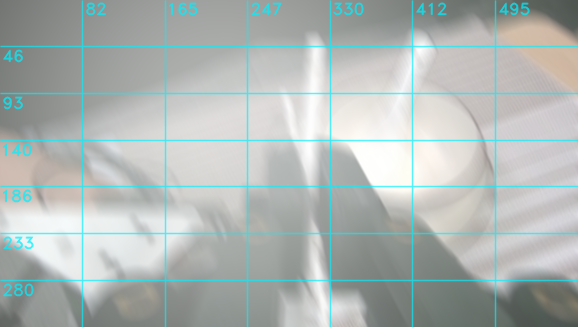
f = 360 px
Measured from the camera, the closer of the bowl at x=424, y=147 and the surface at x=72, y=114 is the bowl at x=424, y=147.
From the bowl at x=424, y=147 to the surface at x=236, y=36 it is 99.2 centimetres.
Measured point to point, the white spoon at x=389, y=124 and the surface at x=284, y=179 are 22.4 centimetres apart.
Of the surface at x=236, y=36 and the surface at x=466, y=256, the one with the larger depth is the surface at x=236, y=36.
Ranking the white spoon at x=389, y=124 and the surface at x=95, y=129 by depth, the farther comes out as the surface at x=95, y=129.
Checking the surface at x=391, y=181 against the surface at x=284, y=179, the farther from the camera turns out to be the surface at x=391, y=181.
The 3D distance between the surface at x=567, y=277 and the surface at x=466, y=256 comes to 6.5 centimetres.
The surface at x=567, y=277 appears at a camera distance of 25.9 centimetres.
